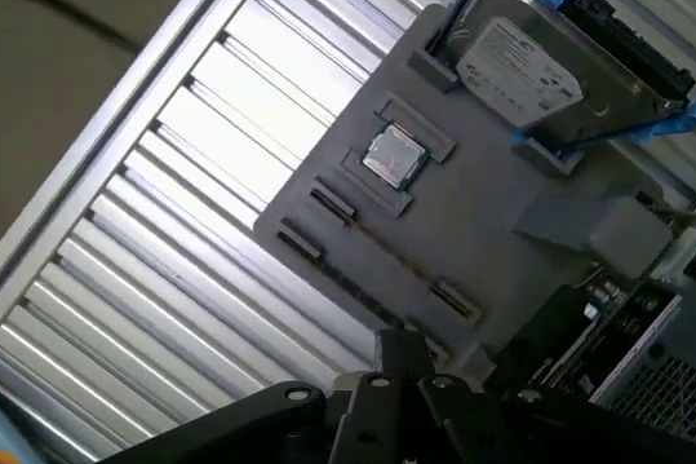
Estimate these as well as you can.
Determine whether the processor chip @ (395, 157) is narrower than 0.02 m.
No.
